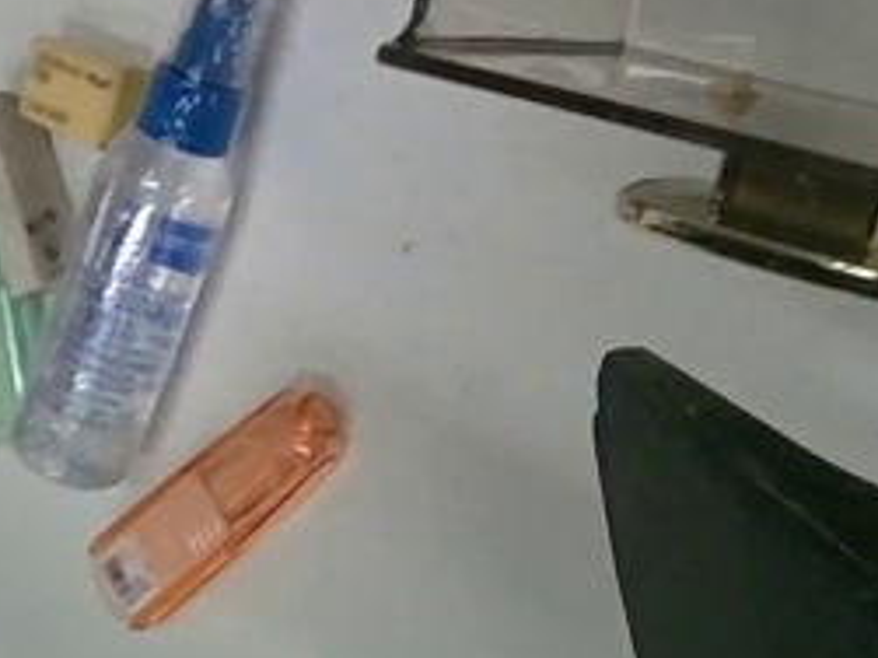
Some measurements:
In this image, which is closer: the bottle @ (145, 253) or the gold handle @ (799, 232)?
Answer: gold handle
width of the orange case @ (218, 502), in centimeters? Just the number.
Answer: 2.6
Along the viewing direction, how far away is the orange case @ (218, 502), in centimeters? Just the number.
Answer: 33.2
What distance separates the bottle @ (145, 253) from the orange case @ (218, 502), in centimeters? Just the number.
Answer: 6.2
